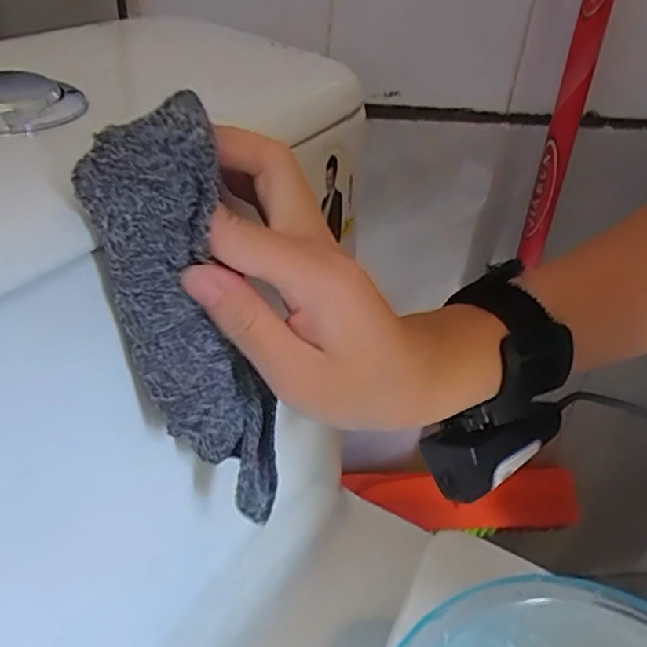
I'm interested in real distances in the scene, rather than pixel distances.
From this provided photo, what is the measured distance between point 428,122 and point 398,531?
1.096 feet

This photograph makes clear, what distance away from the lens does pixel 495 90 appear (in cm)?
50.5

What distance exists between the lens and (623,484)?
823 millimetres

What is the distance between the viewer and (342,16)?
458 millimetres

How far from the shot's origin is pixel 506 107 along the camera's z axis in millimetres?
514

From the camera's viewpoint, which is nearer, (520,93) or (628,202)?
(520,93)

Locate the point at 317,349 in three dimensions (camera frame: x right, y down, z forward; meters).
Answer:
(-0.002, 0.009, 0.213)

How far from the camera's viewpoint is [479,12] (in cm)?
47.3

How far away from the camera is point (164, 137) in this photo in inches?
7.03

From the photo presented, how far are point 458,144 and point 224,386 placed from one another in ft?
1.242

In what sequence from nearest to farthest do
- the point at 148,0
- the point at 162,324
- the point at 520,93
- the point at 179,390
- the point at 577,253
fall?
the point at 162,324 < the point at 179,390 < the point at 577,253 < the point at 148,0 < the point at 520,93

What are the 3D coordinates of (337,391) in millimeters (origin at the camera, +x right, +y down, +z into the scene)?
(5, 24, 216)

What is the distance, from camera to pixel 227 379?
229 mm

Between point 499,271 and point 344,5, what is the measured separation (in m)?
0.286

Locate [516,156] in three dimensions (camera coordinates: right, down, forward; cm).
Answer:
(16.8, -14.5, 53.7)

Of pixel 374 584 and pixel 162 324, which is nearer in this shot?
pixel 162 324

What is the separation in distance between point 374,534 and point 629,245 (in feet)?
1.001

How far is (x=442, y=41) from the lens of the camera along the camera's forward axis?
48.2 centimetres

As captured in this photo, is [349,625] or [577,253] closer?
[577,253]

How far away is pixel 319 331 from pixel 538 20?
394 mm

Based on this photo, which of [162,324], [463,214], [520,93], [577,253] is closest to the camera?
[162,324]

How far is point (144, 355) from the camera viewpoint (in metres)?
0.217
